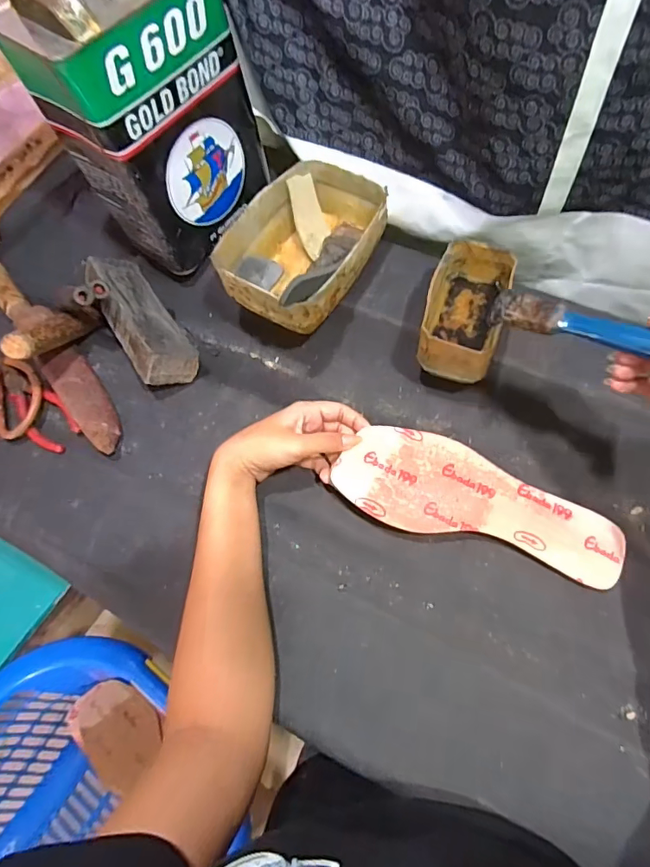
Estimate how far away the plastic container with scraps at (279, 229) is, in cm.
51.9
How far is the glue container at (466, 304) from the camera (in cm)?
47.6
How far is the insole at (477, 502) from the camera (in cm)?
41.2
